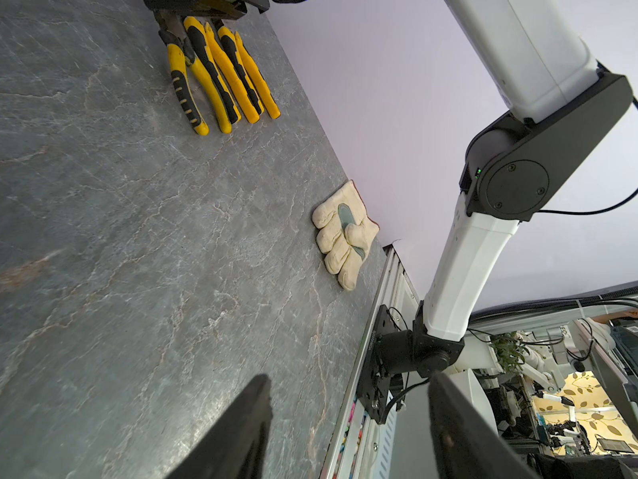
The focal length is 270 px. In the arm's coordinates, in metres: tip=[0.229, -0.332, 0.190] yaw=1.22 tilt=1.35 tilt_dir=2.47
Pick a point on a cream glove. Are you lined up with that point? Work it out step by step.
Cream glove: pixel (348, 232)
Where the gripper would land if lowered straight down: (122, 432)
Offset right in the image ≈ 0.215 m
Offset up in the image ≈ 0.302 m
Image right, in the arm's axes = (cos(yaw), sin(yaw)) = (cos(1.22), sin(1.22)) = (0.344, 0.939)
Image up, in the arm's axes = (-sin(yaw), cos(yaw)) = (-0.939, 0.344)
Move = offset right × image right + offset up × image up = 0.215 × (0.344, 0.939) + 0.302 × (-0.939, 0.344) = (-0.210, 0.306) m
Target = tip + move = (0.229, -0.332) + (-0.210, 0.306) = (0.019, -0.026) m
Distance to move = √((-0.210)² + 0.306²) = 0.371 m
Lined up (within 0.02 m)? 0.371 ≥ 0.02, so no
